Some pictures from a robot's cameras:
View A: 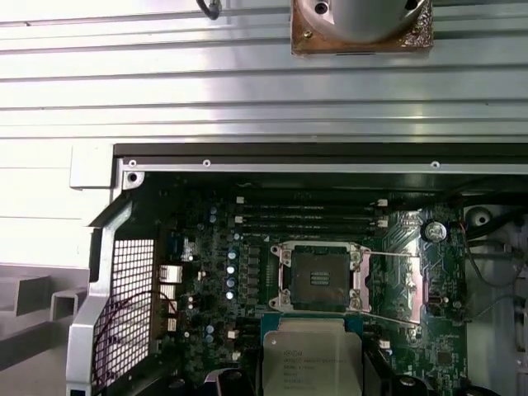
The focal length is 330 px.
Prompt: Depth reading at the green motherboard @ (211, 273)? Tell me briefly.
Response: Approximately 13.6 inches.

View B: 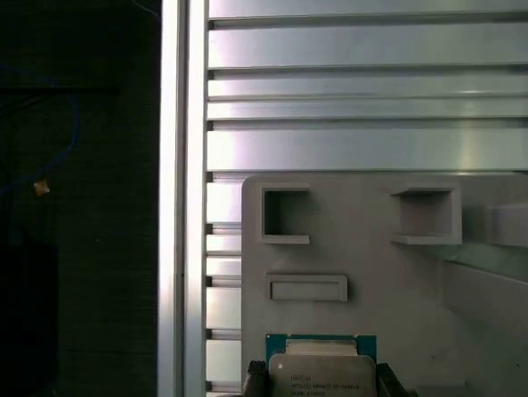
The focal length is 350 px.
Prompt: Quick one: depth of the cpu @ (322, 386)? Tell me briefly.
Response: Approximately 4.6 inches.

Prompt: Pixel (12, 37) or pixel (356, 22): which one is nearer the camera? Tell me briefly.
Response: Looks like pixel (356, 22).

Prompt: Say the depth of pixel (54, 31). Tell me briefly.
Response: About 46.3 inches from the camera.

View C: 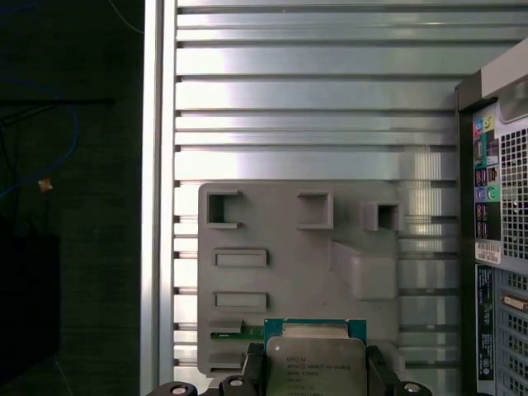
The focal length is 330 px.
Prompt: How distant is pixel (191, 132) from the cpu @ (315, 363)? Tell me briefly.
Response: Straight line: 11.8 inches.

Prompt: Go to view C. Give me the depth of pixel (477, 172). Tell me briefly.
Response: Roughly 13.2 inches.

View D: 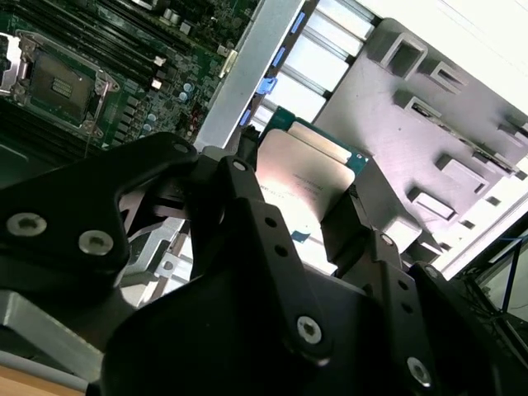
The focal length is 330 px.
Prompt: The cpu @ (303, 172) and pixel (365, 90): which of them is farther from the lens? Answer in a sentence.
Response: Pixel (365, 90) is farther.

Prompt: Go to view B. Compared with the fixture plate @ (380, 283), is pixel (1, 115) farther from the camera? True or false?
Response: true

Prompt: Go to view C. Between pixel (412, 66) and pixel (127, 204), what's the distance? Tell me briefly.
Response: Approximately 43.0 inches.

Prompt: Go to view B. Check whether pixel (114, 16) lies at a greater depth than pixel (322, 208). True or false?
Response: true

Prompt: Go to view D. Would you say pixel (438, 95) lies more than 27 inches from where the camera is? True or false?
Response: false

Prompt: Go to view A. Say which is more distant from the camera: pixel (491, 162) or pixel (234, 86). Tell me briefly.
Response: Pixel (234, 86), I'd say.

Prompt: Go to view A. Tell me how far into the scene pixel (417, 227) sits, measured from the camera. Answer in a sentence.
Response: It's 12.9 inches away.

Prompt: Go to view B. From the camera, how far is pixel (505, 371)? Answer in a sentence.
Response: I'd estimate 9.6 inches.

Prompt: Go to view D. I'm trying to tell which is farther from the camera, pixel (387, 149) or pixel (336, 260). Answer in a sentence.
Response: The more distant is pixel (387, 149).

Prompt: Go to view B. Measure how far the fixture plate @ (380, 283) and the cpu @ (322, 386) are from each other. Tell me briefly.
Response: 5.8 inches

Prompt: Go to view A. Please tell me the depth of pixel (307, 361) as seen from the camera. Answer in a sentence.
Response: That's 5.1 inches.

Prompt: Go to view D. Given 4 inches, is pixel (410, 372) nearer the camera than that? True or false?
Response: true

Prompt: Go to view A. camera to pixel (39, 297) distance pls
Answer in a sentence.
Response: The camera is 14.6 inches from pixel (39, 297).

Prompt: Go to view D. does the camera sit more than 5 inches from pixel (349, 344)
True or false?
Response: false

